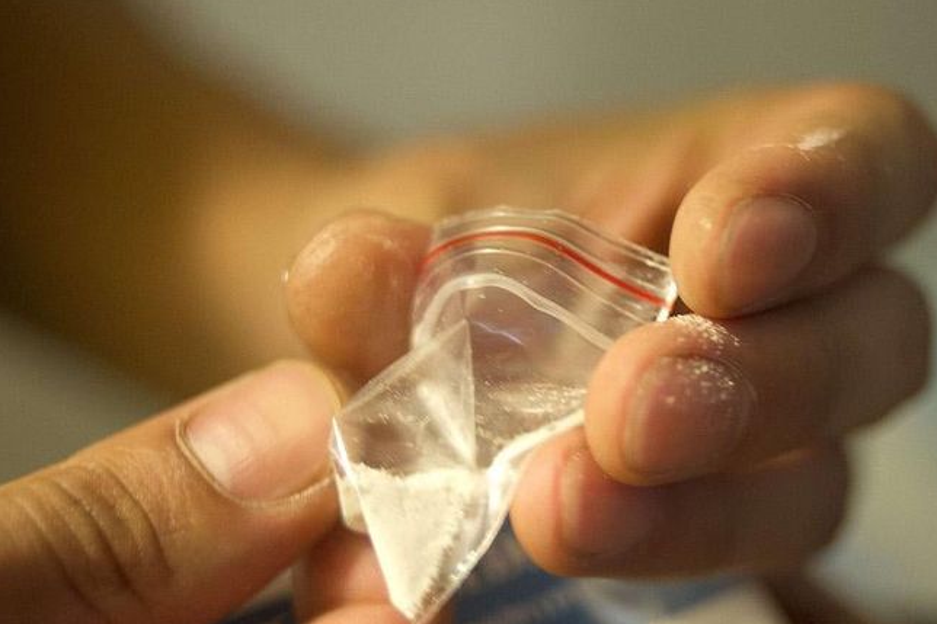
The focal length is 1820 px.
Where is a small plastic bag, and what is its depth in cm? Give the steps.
Pixel: (483, 387)
Edge pixels: (379, 565), (585, 224)
Span in the image = sqrt((585 - 379)^2 + (565 - 224)^2) = 398 px
Actual span ≈ 3.8 cm
Distance = focal length * actual span / span in the image = 1820 * 3.8 / 398 = 17.4 cm
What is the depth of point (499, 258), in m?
0.172
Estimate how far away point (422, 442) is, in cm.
17.2
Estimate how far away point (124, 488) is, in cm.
16.7
